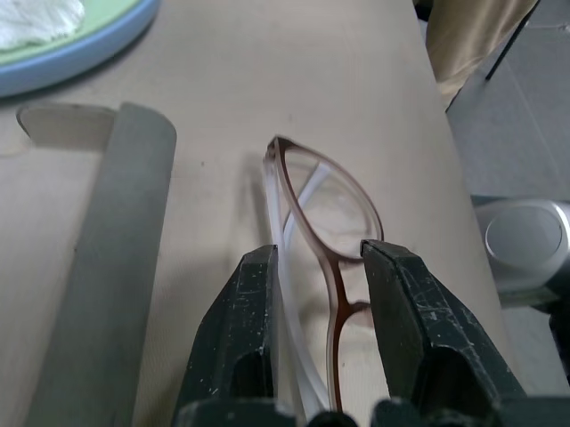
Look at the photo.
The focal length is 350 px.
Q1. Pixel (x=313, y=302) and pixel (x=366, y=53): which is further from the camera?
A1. Pixel (x=366, y=53)

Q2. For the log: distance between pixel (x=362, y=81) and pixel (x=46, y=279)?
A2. 17.2 cm

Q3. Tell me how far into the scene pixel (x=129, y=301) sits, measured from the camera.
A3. 11.0 cm

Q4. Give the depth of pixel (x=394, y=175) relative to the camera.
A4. 16.2 cm

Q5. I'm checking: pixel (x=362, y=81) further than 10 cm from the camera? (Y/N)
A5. Y

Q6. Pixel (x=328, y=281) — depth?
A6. 11.2 cm

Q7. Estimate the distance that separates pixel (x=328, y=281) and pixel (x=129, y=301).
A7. 6.3 cm

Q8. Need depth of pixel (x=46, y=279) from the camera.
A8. 11.6 cm

